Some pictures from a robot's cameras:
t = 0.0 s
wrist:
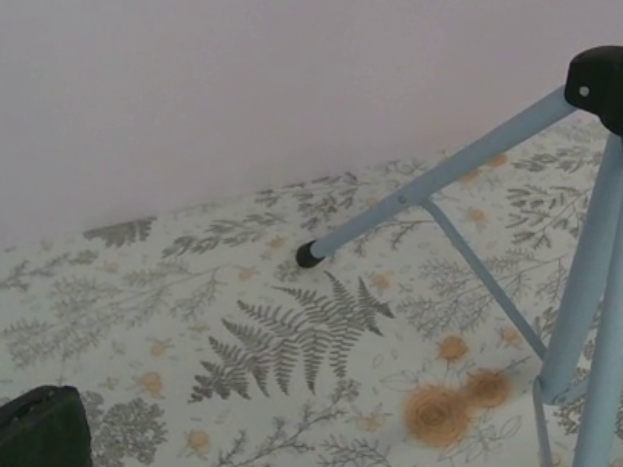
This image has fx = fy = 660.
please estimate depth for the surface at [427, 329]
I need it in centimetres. 48.8 cm
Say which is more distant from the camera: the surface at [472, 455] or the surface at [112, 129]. the surface at [112, 129]
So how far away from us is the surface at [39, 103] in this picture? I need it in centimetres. 49.5 cm
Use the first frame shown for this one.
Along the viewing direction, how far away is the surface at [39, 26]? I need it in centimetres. 45.7 cm
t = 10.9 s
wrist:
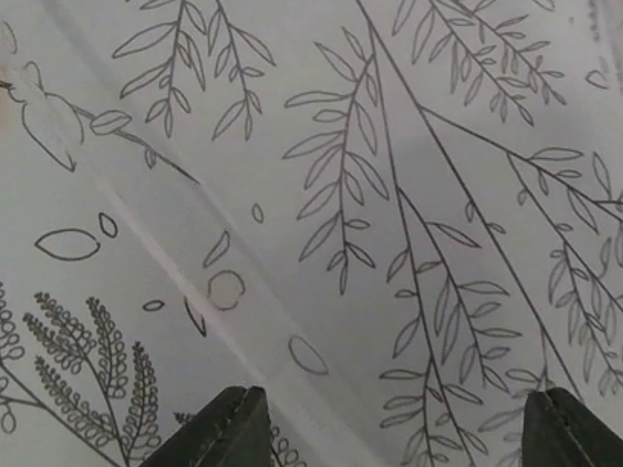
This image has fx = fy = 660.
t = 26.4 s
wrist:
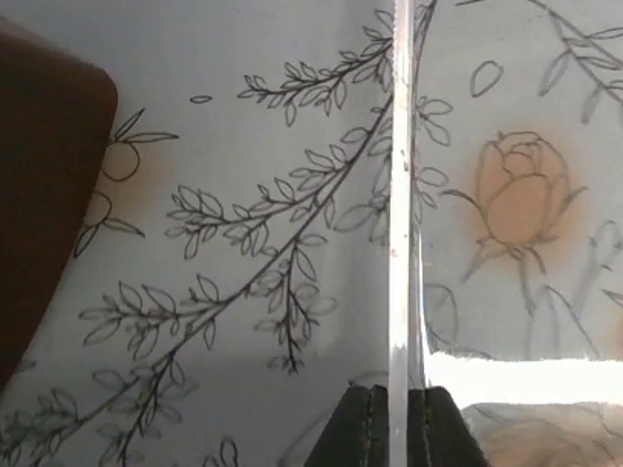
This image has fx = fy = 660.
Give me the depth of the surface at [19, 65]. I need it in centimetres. 8.8 cm
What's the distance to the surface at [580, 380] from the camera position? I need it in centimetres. 10.8 cm
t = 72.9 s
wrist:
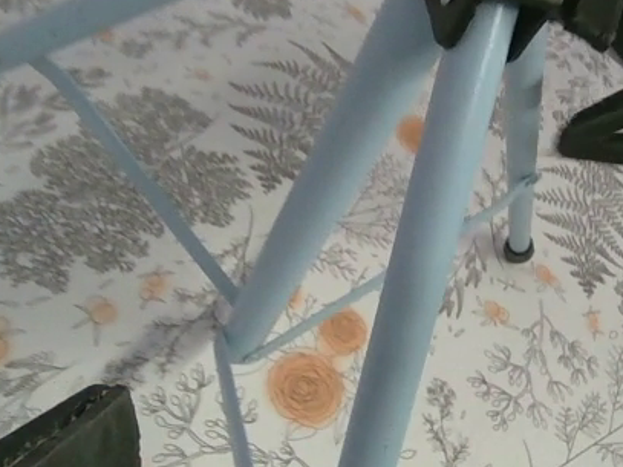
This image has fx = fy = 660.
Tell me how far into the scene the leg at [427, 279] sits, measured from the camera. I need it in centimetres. 14.5 cm
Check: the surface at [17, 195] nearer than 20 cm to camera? no
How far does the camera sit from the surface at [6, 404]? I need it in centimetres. 29.7 cm
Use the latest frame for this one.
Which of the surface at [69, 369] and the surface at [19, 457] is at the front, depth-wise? the surface at [19, 457]
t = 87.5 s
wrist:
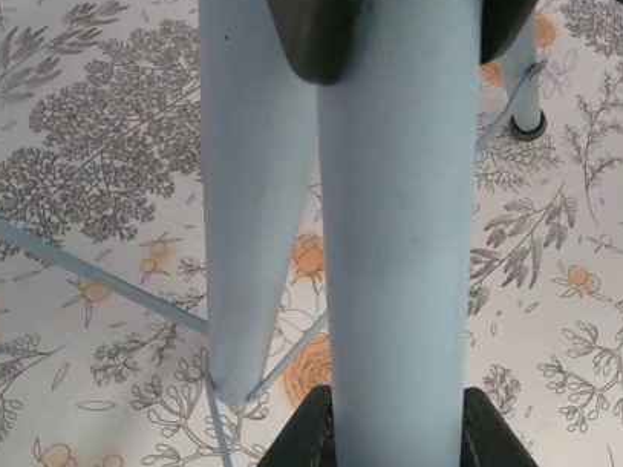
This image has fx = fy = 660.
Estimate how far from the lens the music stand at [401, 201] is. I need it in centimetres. 5.6 cm
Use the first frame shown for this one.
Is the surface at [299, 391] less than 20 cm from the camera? no
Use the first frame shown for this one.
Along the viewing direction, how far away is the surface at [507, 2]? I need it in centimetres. 55.0 cm
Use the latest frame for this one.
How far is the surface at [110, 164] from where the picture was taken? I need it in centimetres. 31.8 cm
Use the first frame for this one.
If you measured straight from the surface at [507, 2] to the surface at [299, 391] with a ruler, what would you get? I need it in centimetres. 36.6 cm
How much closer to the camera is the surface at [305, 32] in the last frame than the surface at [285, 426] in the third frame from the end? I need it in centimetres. 5.9 cm
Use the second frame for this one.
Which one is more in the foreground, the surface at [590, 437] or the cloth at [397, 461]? the surface at [590, 437]
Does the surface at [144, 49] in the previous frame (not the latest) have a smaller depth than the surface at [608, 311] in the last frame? no
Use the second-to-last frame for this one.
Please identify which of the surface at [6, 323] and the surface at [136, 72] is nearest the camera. the surface at [6, 323]
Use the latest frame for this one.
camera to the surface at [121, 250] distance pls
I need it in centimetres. 30.1 cm
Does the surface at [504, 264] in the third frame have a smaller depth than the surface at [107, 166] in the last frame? yes
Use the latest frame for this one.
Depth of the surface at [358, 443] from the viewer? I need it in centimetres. 7.3 cm
